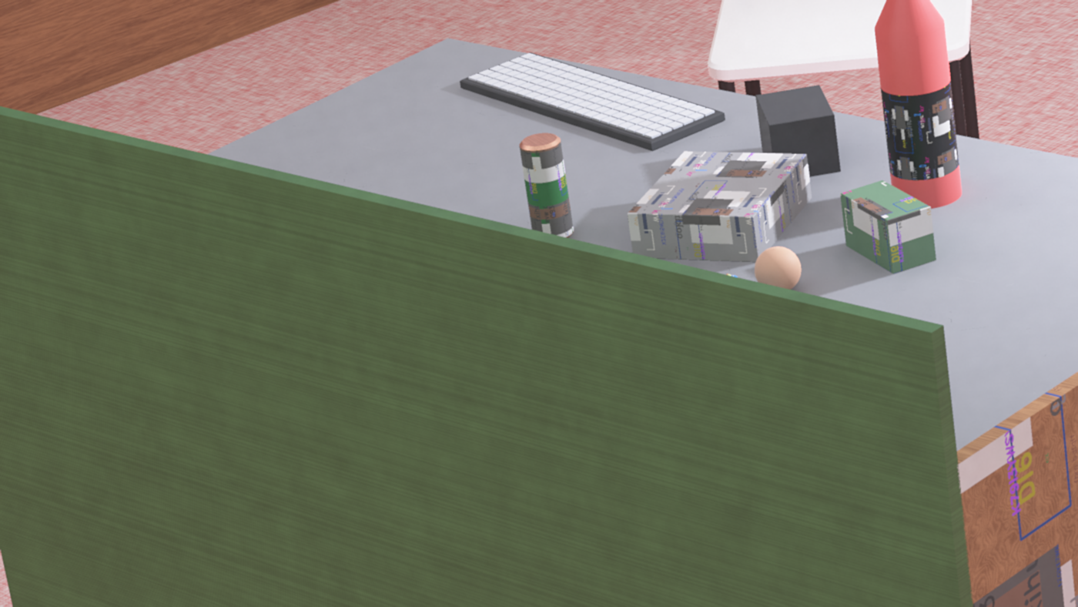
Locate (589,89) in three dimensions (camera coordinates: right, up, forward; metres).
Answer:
(0.070, 0.299, 5.425)

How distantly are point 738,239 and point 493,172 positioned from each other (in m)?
0.52

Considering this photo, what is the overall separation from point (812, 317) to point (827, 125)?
1035mm

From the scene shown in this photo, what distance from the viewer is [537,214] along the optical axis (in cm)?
496.2

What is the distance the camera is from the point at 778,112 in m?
5.07

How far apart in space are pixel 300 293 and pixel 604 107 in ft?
2.81

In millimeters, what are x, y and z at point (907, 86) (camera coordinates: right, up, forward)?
(460, 270, 4845)

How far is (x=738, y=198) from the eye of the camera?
191.51 inches

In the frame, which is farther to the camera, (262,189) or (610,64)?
(610,64)

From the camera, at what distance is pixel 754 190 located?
488.0 cm

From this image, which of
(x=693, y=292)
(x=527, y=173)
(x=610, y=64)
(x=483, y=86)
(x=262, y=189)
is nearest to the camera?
(x=693, y=292)

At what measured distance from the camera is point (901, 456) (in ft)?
13.20

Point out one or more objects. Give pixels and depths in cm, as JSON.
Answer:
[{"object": "ball", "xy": [778, 267], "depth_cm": 469.7}]

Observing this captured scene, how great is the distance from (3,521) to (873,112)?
8.869 feet

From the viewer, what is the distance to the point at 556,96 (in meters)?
5.42

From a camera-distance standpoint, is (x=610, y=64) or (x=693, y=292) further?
(x=610, y=64)

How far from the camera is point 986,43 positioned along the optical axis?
306.20 inches

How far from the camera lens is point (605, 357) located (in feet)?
14.06
